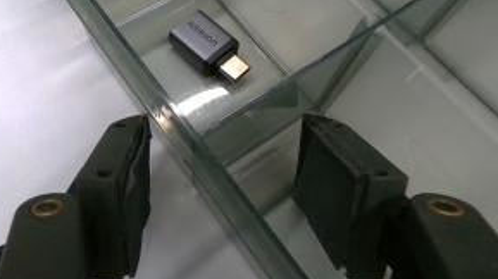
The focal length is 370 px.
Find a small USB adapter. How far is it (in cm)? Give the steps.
Position in the image: (200, 38)
Edges: (181, 24), (242, 75)
Size in the image = sqrt((242 - 181)**2 + (75 - 24)**2) = 80 px
True size ~ 2.6 cm
Depth = focal length * true size / size in the image = 370 * 2.6 / 80 = 12.0 cm
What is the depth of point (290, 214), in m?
0.107
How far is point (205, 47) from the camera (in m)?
0.117
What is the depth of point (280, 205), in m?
0.108
